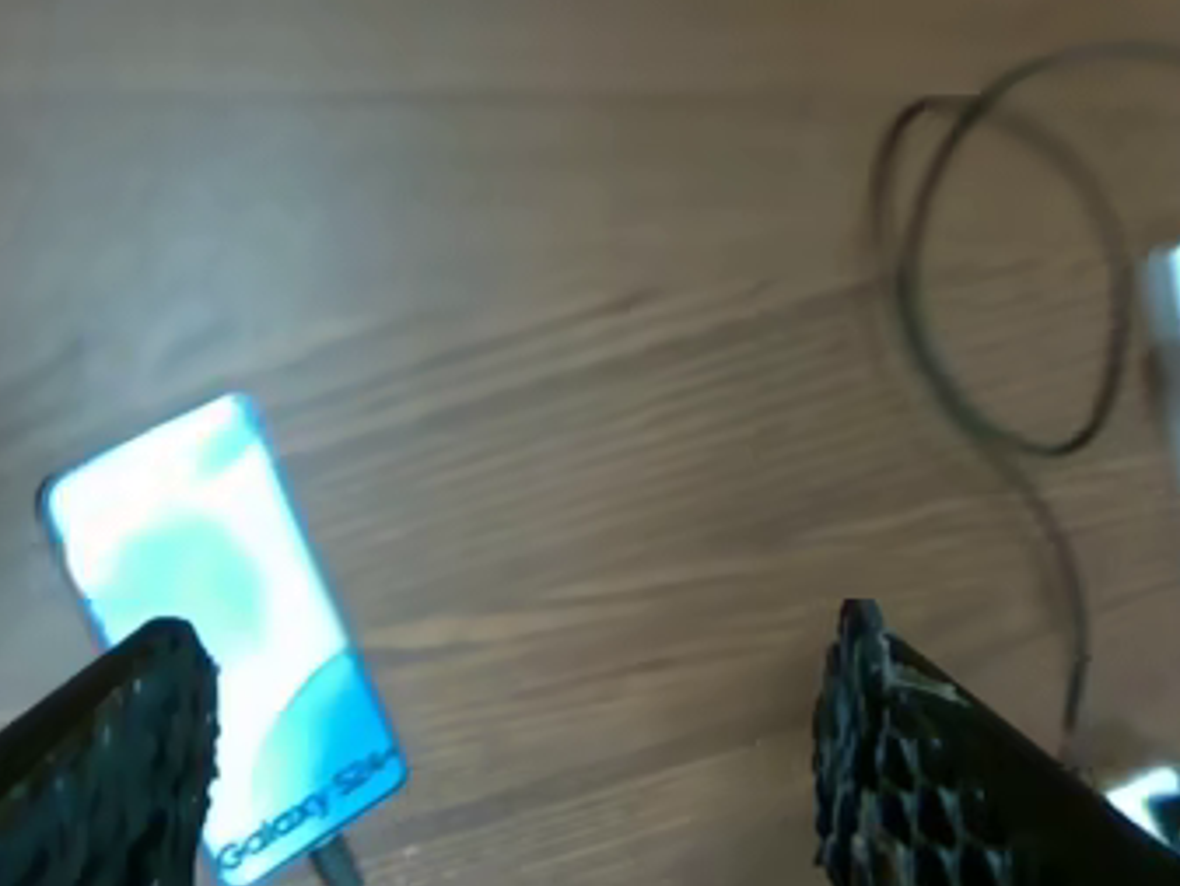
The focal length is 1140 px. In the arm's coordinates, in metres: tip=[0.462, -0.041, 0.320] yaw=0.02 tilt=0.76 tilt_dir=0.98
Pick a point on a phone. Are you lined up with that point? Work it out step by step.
Phone: pixel (169, 516)
Going straight down, the gripper lands at: (63, 500)
Error right in the picture ≈ 0.034 m
Error up in the picture ≈ -0.006 m
Picture right, in the arm's axes = (cos(yaw), sin(yaw)) = (cos(0.02), sin(0.02)) = (1.000, 0.020)
Picture up, in the arm's axes = (-sin(yaw), cos(yaw)) = (-0.020, 1.000)
Move = error right × picture right + error up × picture up = 0.034 × (1.000, 0.020) + (-0.006) × (-0.020, 1.000) = (0.034, -0.005) m
Goal = tip + move = (0.462, -0.041) + (0.034, -0.005) = (0.496, -0.046) m
Distance to move = √(0.034² + (-0.005)²) = 0.034 m
Lined up (within 0.02 m)? 0.034 ≥ 0.02, so no
